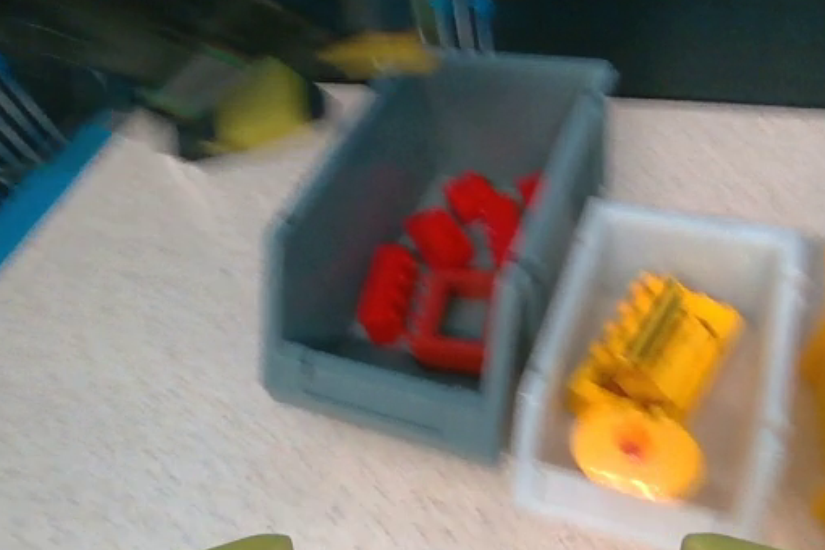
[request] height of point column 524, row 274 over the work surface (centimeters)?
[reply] 11.3 centimeters
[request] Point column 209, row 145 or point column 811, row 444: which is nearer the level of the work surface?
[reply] Point column 811, row 444
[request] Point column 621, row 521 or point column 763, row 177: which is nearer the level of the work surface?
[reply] Point column 763, row 177
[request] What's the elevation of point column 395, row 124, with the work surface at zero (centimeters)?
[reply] 8.7 centimeters
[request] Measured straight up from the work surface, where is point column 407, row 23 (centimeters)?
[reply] 24.9 centimeters
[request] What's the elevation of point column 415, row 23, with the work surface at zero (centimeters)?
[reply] 24.5 centimeters
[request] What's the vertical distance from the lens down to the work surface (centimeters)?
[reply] 35.8 centimeters
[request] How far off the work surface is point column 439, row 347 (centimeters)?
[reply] 3.0 centimeters
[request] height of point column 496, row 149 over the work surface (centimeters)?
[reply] 4.4 centimeters
